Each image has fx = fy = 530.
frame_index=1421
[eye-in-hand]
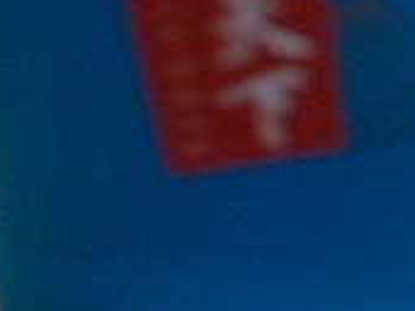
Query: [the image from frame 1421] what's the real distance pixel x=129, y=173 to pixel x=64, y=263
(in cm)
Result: 1.1cm
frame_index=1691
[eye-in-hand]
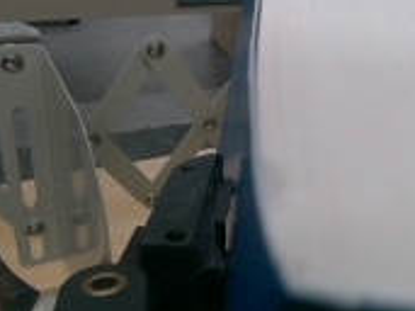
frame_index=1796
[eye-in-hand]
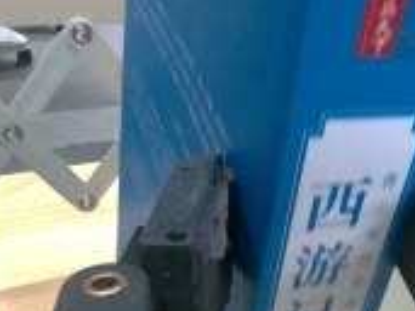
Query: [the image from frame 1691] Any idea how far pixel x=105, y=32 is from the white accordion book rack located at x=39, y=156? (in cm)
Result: 200.4cm
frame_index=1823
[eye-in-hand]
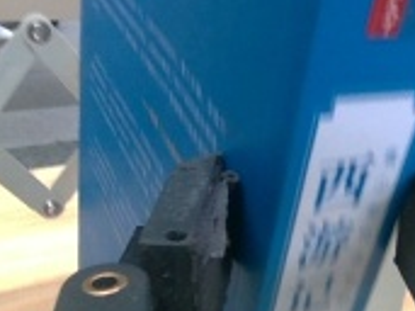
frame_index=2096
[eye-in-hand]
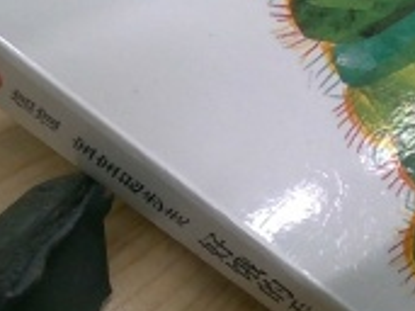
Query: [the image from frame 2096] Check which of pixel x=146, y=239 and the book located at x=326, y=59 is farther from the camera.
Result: pixel x=146, y=239
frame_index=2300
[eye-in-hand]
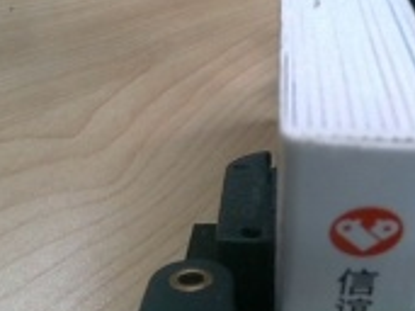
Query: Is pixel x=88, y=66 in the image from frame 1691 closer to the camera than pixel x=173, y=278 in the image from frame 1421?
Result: no
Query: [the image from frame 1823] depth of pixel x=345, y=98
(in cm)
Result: 7.3cm
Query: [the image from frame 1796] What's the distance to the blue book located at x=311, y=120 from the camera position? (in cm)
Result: 7.3cm
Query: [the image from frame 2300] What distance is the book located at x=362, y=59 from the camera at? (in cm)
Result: 6.3cm
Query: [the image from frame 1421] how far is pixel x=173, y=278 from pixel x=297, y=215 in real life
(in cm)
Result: 1.3cm
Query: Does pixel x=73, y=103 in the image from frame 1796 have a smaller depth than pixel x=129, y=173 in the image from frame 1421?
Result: no
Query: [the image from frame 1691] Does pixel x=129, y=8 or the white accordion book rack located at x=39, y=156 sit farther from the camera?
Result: pixel x=129, y=8
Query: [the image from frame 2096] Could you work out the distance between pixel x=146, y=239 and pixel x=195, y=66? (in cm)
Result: 4.5cm
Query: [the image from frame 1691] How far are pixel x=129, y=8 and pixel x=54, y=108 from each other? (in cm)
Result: 131.1cm
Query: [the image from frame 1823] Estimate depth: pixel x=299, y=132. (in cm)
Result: 7.3cm
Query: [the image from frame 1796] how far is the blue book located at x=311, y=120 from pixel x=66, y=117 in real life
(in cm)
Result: 167.5cm
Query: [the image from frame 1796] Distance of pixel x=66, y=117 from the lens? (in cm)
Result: 168.4cm
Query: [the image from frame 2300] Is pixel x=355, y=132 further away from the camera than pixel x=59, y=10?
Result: no
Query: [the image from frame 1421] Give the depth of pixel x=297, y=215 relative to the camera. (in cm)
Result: 4.9cm
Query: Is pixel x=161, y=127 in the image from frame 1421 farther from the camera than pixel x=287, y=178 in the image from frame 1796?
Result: no
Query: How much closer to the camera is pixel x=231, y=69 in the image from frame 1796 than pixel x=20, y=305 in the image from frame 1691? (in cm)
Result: 21.6cm
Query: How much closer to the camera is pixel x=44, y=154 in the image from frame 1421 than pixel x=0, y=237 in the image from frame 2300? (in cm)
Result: 12.0cm
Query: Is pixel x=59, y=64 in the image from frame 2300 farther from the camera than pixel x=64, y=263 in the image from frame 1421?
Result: yes
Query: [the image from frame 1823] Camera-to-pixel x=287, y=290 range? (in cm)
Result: 8.8cm
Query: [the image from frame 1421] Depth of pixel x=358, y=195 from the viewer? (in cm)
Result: 4.7cm
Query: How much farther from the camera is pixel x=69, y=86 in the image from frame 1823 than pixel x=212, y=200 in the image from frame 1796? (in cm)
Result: 16.8cm
